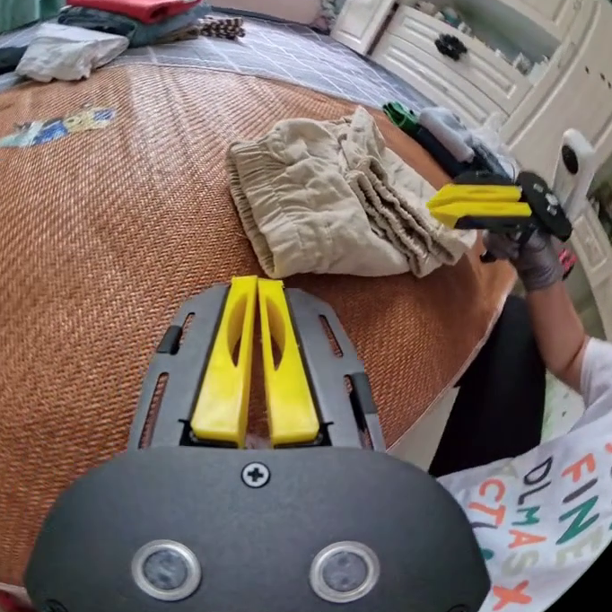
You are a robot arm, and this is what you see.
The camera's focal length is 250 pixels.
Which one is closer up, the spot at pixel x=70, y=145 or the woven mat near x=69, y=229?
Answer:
The woven mat near x=69, y=229
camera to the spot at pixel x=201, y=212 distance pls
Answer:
21.3 cm
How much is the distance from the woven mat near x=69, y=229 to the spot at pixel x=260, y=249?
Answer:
17.1 cm
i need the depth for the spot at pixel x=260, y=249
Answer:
21.3 cm
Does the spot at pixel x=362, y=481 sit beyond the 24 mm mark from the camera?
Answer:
Yes
